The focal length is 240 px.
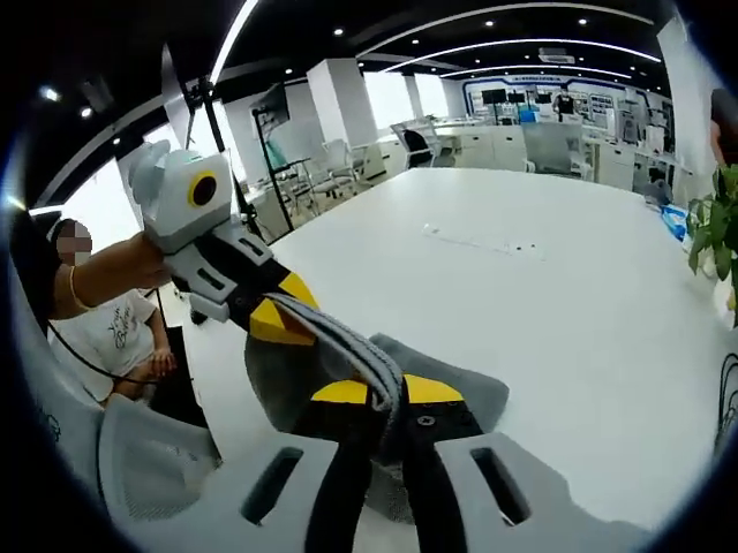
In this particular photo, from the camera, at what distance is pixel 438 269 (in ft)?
1.439

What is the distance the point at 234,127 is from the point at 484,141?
428.6 centimetres

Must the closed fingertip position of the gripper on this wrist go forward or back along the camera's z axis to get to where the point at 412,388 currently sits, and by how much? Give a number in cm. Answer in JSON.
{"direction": "back", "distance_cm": 3.4}

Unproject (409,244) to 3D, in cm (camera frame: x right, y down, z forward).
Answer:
(6.3, -5.4, 53.5)

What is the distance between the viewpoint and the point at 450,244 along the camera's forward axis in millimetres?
497

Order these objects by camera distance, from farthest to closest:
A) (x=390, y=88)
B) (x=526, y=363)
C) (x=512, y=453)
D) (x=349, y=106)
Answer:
(x=390, y=88) > (x=349, y=106) > (x=526, y=363) > (x=512, y=453)

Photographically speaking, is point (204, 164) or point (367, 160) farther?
point (367, 160)

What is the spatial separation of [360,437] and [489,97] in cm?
624.5

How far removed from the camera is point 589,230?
0.405 m

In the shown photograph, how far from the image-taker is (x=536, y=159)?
171.7cm

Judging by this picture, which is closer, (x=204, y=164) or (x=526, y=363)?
(x=204, y=164)

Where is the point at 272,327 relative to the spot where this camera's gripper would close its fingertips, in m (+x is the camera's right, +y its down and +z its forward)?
(-0.084, -0.016, 0.020)

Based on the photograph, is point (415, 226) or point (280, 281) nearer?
point (280, 281)

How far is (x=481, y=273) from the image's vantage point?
39.7 cm

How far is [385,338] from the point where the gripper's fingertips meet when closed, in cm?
20.4

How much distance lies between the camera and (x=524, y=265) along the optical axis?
1.257 ft

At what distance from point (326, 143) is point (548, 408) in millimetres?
3908

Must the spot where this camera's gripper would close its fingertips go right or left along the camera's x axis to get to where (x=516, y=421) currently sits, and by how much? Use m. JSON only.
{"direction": "right", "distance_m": 0.129}

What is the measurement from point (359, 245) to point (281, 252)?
0.844 feet

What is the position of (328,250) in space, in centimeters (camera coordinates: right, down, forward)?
(-13.6, -4.8, 61.3)

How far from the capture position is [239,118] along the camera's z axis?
3415mm

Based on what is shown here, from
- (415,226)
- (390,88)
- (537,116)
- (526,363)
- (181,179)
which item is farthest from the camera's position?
(390,88)

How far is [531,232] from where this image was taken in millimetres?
460

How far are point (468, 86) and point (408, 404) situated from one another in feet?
26.238

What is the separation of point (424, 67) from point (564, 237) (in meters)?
7.433

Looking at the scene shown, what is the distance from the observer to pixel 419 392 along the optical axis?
0.090m

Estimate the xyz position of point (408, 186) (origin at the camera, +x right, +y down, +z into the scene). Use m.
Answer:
(0.109, -0.332, 0.927)
